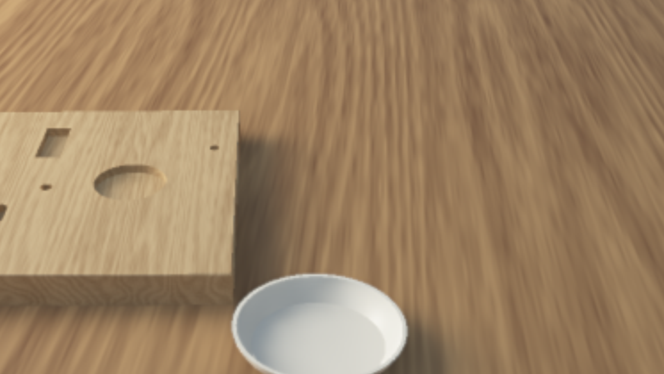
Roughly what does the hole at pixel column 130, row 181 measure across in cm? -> 3.5 centimetres.
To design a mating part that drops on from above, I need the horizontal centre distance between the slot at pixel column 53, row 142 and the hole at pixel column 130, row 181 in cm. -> 6.1 centimetres.
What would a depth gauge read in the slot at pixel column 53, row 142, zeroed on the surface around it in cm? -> 0.5 centimetres.
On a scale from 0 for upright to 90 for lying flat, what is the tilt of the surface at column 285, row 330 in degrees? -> 90°.
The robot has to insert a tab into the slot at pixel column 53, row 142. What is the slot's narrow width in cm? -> 1.3 centimetres.
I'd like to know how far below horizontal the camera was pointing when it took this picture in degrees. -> 30°.
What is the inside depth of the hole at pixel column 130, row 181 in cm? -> 0.5 centimetres.
